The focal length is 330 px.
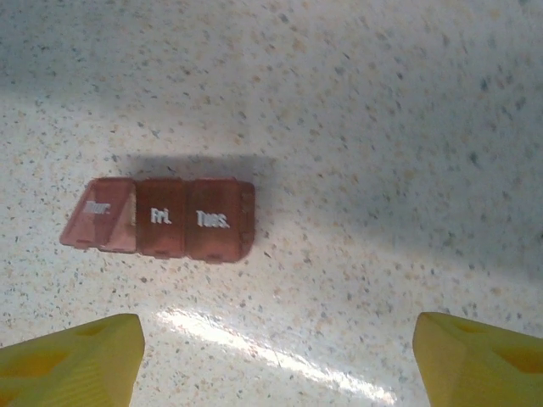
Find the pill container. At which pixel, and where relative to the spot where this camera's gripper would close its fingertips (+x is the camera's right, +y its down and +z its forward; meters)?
[161, 219], offset (-0.056, -0.029, 0.069)

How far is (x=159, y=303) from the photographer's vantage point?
19.0 centimetres

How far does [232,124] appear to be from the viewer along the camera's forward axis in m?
0.175

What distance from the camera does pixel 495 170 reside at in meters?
0.140

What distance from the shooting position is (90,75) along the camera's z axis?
7.94 inches

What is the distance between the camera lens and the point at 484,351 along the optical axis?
0.067 meters

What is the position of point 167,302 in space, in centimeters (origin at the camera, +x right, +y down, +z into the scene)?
(-6.0, 5.4, 18.9)

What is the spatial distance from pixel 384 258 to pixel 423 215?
2.6 centimetres

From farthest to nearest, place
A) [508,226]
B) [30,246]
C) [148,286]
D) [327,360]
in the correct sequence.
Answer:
[30,246]
[148,286]
[327,360]
[508,226]

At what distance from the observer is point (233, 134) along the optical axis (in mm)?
175

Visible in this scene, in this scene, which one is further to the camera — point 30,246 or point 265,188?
point 30,246

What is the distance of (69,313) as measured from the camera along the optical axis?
21.0 centimetres

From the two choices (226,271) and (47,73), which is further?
(47,73)

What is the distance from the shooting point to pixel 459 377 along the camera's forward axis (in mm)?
73

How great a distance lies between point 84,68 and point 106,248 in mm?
120

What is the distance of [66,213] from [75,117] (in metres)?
0.061

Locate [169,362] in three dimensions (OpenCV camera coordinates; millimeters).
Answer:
(-59, 89, 189)

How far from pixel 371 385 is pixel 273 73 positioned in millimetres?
160
